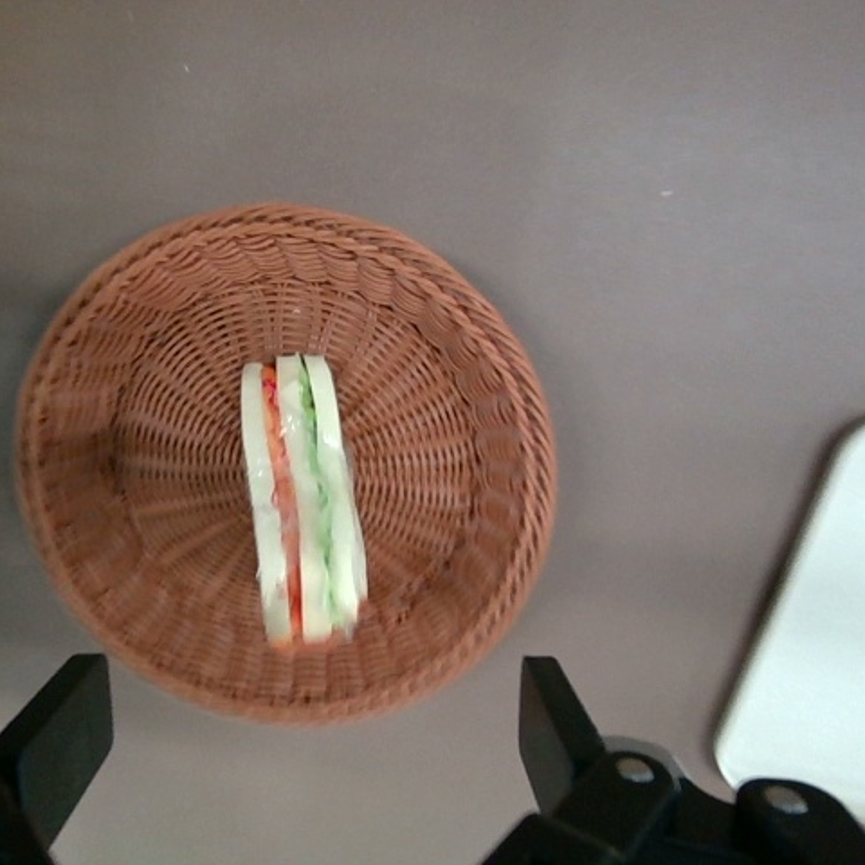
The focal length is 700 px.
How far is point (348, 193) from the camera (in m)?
0.386
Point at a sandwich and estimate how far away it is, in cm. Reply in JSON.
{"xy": [303, 523], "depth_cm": 33.7}
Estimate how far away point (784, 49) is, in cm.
35.6
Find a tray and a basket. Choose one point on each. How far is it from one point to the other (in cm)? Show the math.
Tray: at (855, 651), depth ≈ 43.7 cm
Basket: at (80, 467), depth ≈ 41.1 cm
Difference in the image plane ≈ 49.0 cm
Depth difference = 43.7 − 41.1 = 2.6 cm
Straight-line distance = √(difference in the image plane² + depth difference²) = √(49.0² + 2.6²) = 49.1 cm
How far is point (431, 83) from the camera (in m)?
0.369
